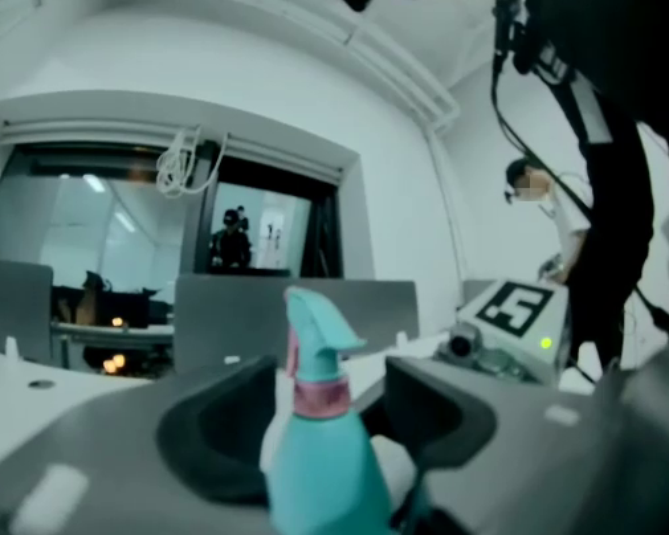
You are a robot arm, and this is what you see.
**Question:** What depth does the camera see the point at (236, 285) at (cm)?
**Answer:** Somewhere near 44.5cm.

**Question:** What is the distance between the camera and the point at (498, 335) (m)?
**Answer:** The point at (498, 335) sits about 0.118m away.

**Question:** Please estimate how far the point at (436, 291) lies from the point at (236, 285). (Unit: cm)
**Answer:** I get 120.5cm.

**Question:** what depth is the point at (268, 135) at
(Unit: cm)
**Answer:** About 84.6cm.

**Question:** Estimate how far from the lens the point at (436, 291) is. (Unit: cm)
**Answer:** 123.2cm or so.

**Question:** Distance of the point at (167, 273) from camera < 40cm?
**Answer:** nope

